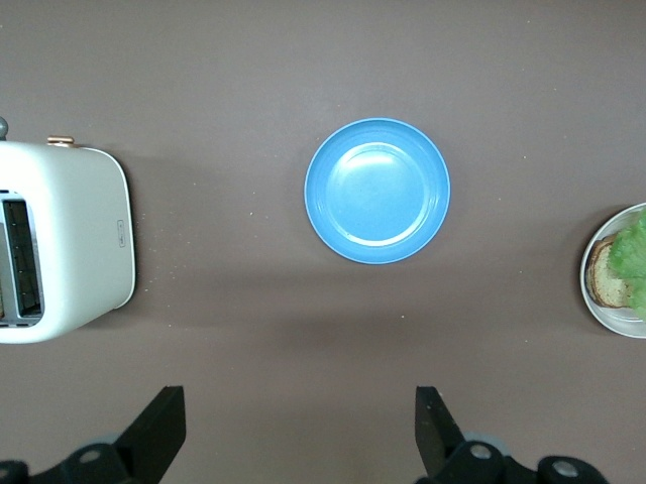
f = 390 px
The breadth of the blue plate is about 198 mm.
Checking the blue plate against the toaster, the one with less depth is the toaster.
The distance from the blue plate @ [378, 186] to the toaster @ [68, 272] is 392 mm.
